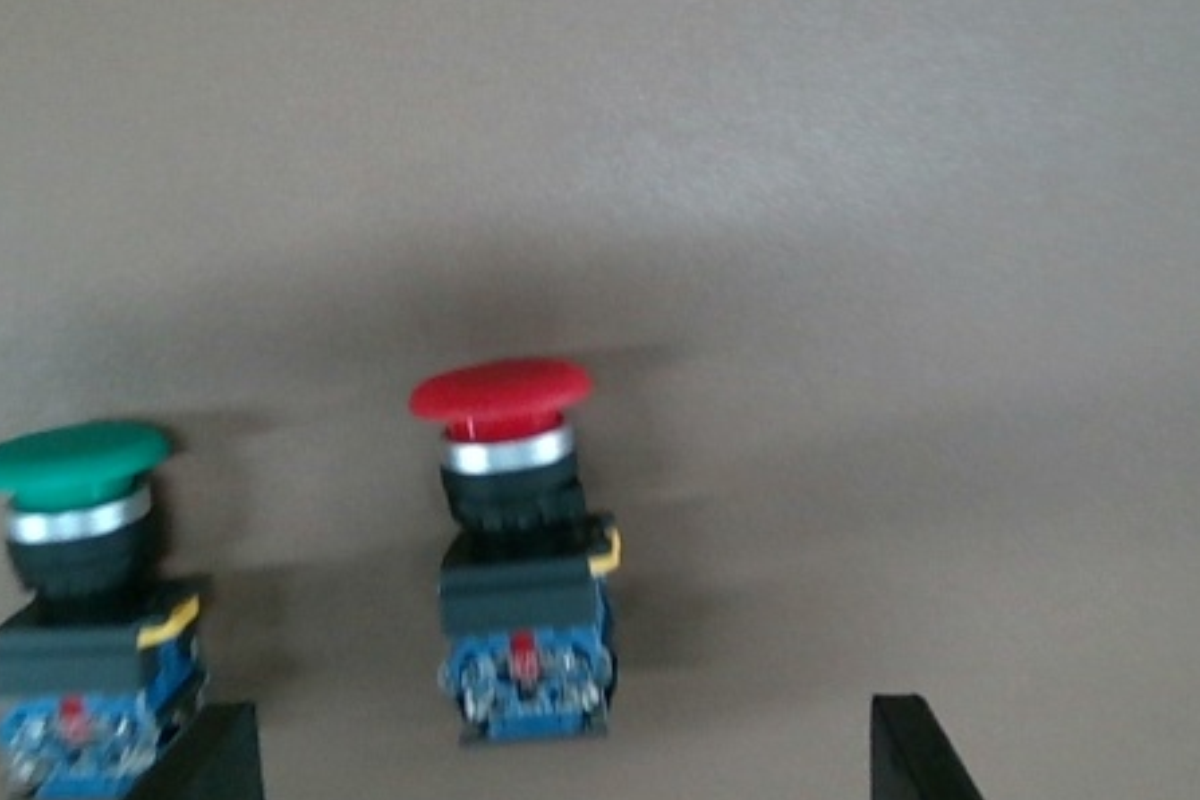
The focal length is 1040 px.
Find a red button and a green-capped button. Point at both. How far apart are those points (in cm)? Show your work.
Red button: at (506, 401), depth ≈ 21.8 cm
Green-capped button: at (71, 468), depth ≈ 21.9 cm
Gap across the image ≈ 9.4 cm
Depth gap = 21.9 - 21.8 = 0.1 cm
Distance = √(gap across the image² + depth gap²) = √(9.4² + 0.1²) = 9.4 cm
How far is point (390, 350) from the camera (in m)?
0.25
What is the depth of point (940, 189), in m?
0.24
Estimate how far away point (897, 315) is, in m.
0.24
